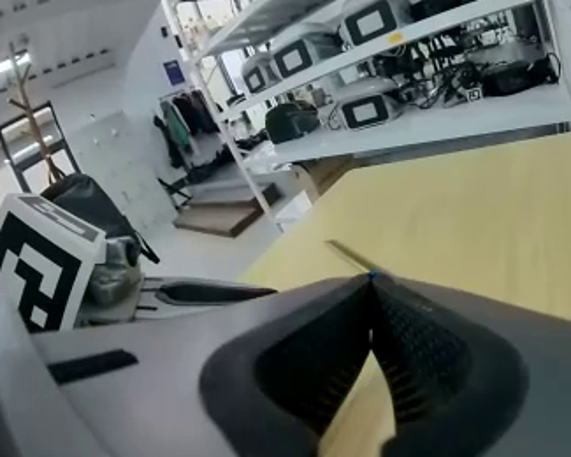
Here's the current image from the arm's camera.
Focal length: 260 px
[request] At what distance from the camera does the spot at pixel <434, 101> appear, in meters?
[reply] 1.049 m
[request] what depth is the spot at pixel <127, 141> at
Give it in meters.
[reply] 3.968 m
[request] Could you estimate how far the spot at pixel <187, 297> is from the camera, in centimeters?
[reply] 22.0 cm
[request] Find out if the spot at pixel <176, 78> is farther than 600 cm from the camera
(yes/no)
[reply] no
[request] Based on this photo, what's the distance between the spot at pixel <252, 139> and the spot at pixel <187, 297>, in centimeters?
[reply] 538.2 cm
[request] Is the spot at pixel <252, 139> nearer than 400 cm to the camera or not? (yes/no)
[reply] no
